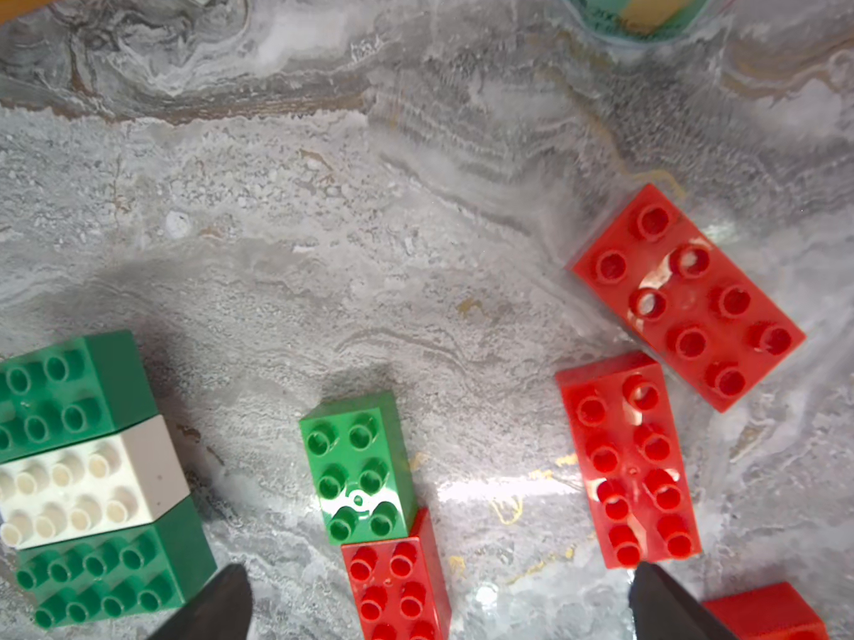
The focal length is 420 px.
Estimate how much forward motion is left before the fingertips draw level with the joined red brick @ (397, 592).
44 millimetres
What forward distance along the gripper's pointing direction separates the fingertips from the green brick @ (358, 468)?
57 millimetres
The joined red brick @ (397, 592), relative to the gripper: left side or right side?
left
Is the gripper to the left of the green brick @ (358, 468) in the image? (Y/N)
N
